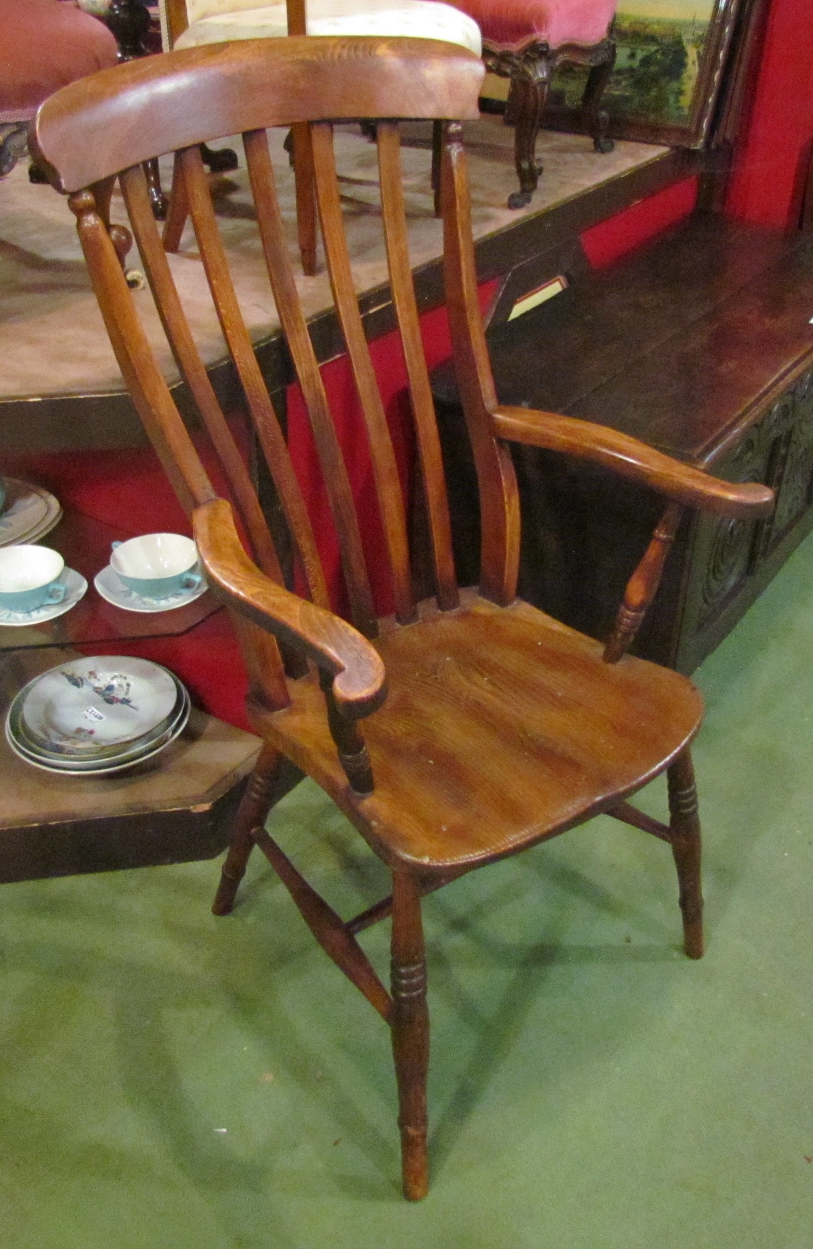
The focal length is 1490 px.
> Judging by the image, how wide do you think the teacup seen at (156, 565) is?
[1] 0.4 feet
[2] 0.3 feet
[1]
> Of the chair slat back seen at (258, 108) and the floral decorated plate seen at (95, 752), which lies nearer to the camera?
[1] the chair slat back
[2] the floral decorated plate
[1]
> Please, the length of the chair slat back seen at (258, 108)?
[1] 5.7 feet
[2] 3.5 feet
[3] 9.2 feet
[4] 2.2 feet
[4]
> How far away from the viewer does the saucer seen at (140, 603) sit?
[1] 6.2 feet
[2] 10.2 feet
[1]
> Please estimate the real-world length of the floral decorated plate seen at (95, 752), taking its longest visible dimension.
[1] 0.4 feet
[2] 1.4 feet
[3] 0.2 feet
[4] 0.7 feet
[4]
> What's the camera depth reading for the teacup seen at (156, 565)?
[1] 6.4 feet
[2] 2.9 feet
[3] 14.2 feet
[1]
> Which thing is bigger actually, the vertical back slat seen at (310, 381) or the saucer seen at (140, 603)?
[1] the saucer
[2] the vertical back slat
[2]
